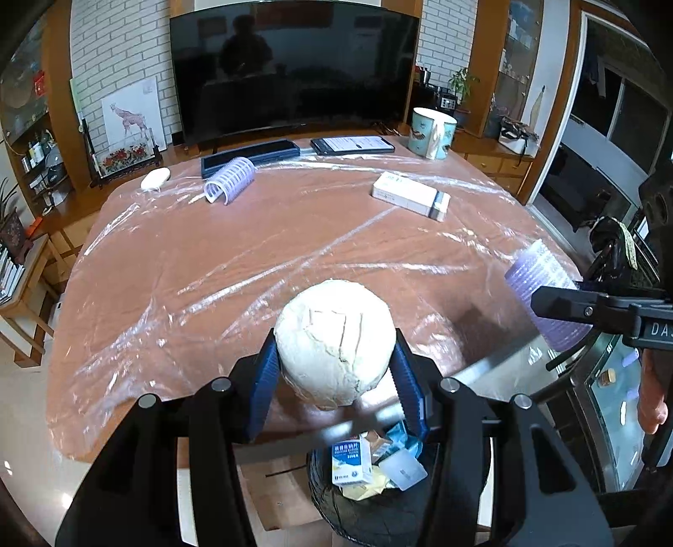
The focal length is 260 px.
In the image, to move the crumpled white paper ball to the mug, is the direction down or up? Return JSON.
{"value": "up"}
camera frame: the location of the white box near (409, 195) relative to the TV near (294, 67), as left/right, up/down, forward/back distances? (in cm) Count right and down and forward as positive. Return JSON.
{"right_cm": 28.1, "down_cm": 89.0, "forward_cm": -63.3}
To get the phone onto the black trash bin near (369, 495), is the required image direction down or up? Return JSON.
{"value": "down"}
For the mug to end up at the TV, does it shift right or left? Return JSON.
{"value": "left"}
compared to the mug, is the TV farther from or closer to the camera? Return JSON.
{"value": "farther"}
